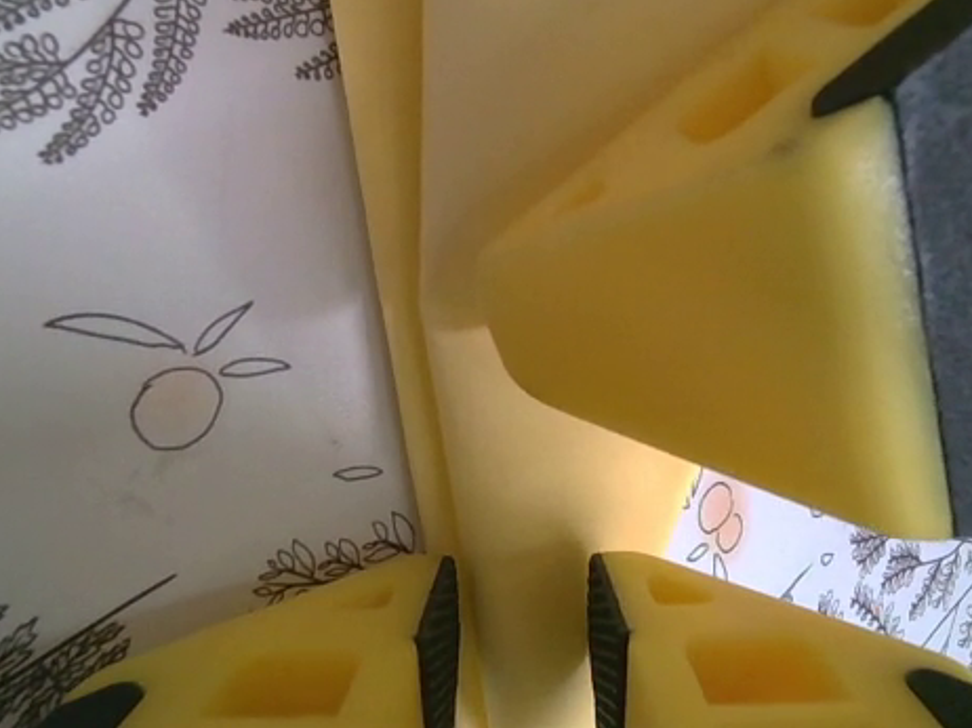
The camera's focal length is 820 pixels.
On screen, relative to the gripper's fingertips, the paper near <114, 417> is higher.
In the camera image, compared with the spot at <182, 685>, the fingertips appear higher.
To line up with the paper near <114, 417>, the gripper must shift left.
